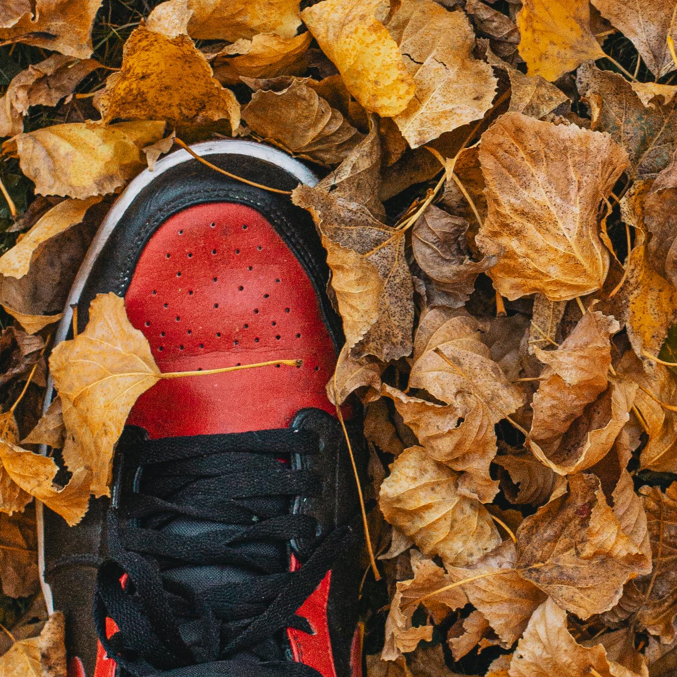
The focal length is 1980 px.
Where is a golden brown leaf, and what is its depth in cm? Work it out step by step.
Location: (101, 386)
Opposite edges: (91, 493), (112, 297)
Size in the image = sqrt((112 - 91)**2 + (493 - 297)**2) = 197 px
Physical size ~ 6.3 cm
Depth = focal length * physical size / size in the image = 1980 * 6.3 / 197 = 63.3 cm
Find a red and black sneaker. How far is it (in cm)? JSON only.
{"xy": [219, 498], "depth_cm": 66.7}
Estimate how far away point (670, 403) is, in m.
0.643
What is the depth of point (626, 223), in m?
0.636
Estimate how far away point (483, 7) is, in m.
0.655
